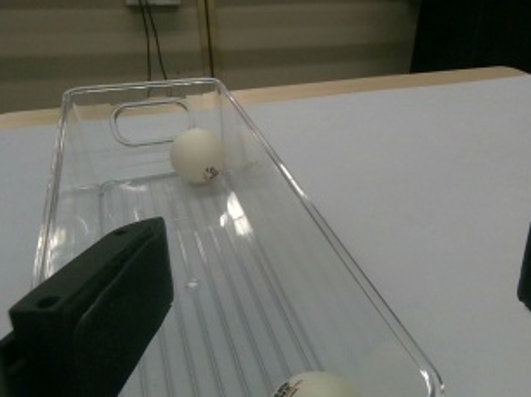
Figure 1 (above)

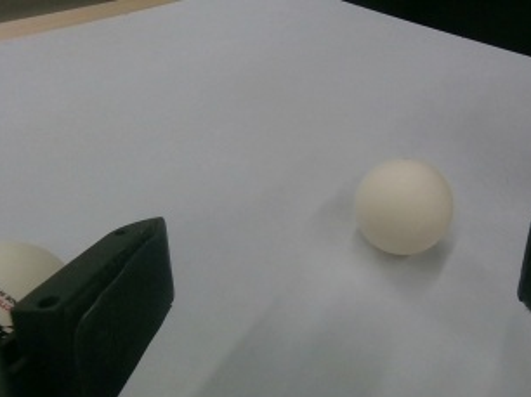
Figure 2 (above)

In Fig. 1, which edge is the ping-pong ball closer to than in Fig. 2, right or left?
Left.
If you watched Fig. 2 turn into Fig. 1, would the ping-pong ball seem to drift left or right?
Left.
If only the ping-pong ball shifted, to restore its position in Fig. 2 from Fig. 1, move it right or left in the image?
Right.
